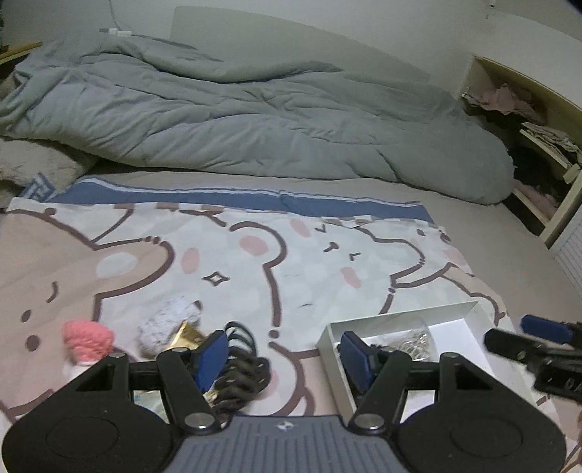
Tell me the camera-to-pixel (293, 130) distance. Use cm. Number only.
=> 71.2
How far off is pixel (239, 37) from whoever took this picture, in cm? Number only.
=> 88.7
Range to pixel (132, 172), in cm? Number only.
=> 58.5
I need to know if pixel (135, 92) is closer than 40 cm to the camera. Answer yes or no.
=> no
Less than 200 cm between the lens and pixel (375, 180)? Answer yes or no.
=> yes
